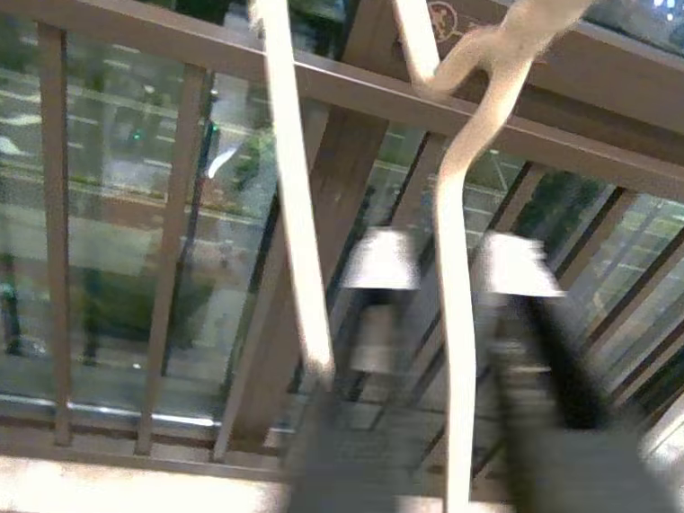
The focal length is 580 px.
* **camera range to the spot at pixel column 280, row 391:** 99 centimetres
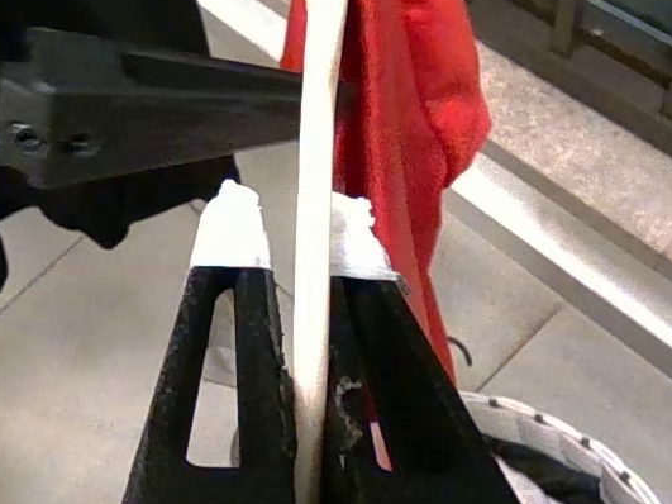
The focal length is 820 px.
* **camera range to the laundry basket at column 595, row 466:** 74 centimetres
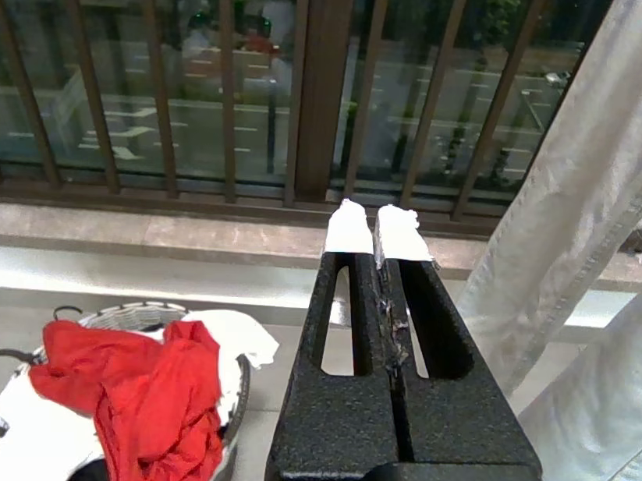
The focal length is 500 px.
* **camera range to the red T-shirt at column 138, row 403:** 71 centimetres
